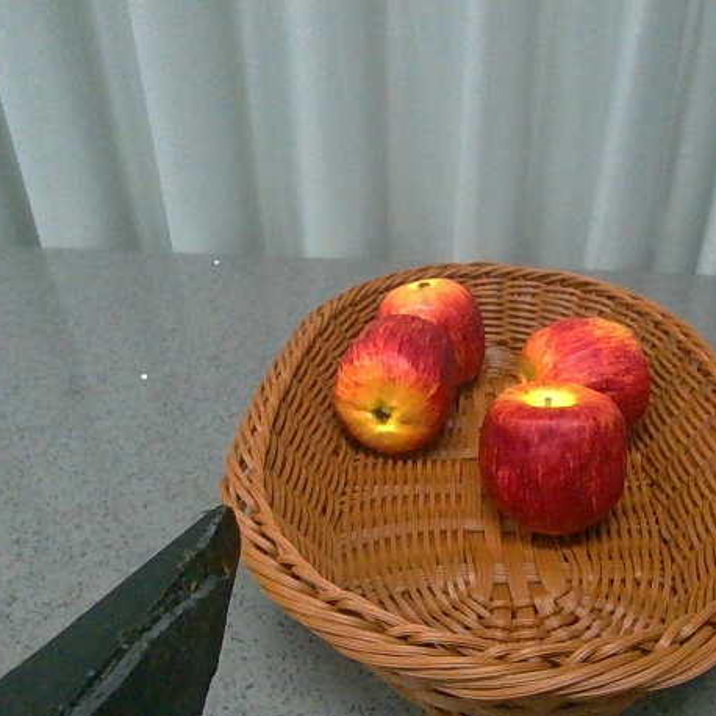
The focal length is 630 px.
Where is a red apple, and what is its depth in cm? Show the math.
Position in the image: (440, 300)
Edge pixels: (403, 284), (483, 351)
Size in the image = sqrt((483 - 403)^2 + (351 - 284)^2) = 104 px
Actual size ≈ 6.5 cm
Depth = focal length * actual size / size in the image = 630 * 6.5 / 104 = 39.4 cm
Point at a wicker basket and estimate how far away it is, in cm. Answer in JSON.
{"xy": [505, 629], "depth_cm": 24.4}
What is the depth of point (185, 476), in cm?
34.9
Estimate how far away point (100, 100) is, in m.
0.646
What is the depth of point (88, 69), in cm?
62.7
